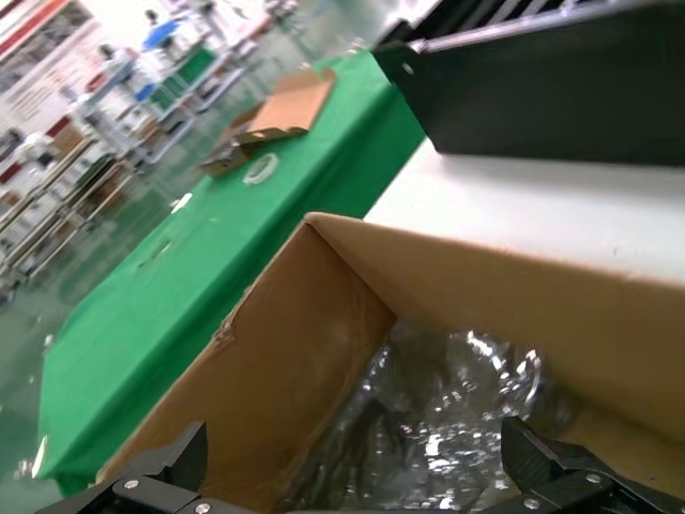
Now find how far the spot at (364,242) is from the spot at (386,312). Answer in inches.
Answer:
My estimate is 4.9 inches.
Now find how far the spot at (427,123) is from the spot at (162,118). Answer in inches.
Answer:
My estimate is 248.6 inches.
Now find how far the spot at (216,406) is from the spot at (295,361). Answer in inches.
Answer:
My estimate is 2.8 inches.
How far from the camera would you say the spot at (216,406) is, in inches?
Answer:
Roughly 12.4 inches from the viewpoint.
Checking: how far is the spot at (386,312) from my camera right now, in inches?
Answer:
The spot at (386,312) sits about 15.6 inches away.
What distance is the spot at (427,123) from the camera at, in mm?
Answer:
Maybe 532 millimeters.
